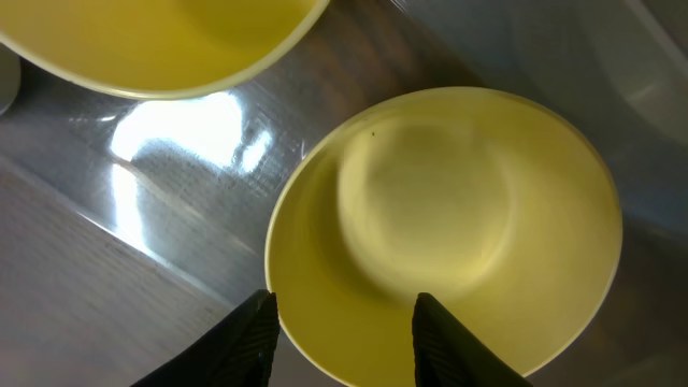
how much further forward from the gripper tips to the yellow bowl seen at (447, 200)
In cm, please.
~7.7 centimetres

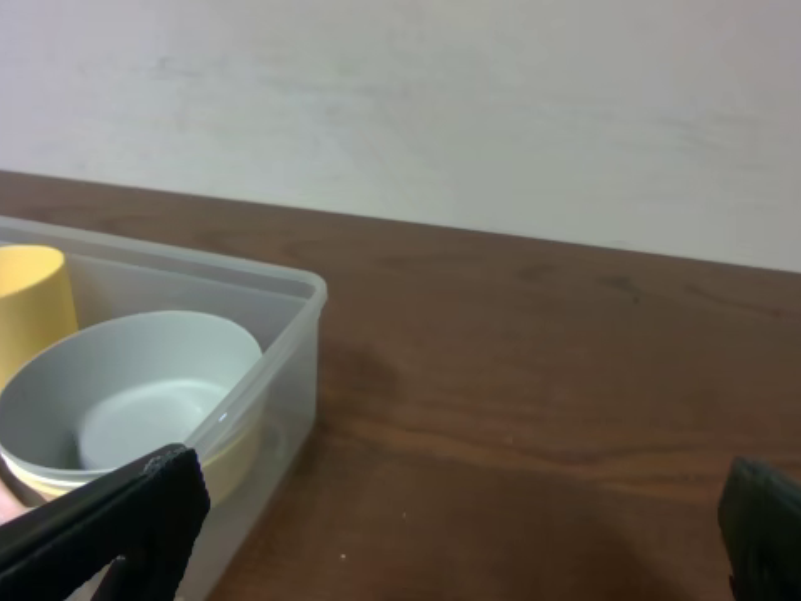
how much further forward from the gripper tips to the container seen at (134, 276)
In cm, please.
~22.5 centimetres

